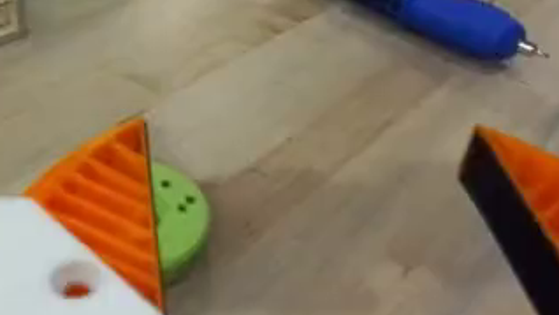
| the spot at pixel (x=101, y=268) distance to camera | 13 centimetres |
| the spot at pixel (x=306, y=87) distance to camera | 52 centimetres |
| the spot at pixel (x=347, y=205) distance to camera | 43 centimetres |
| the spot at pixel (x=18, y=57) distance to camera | 49 centimetres |
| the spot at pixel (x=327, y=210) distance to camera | 42 centimetres |
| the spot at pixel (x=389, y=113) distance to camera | 51 centimetres |
